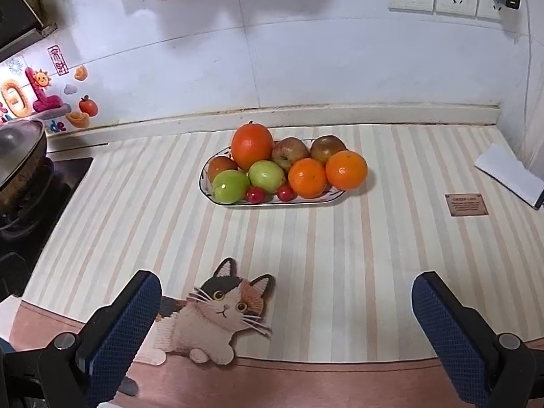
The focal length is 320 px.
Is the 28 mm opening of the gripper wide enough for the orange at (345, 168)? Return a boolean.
False
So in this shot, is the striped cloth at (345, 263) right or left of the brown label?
Left.
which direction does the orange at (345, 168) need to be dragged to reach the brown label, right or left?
Right.
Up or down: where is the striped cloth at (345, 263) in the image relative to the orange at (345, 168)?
Down.
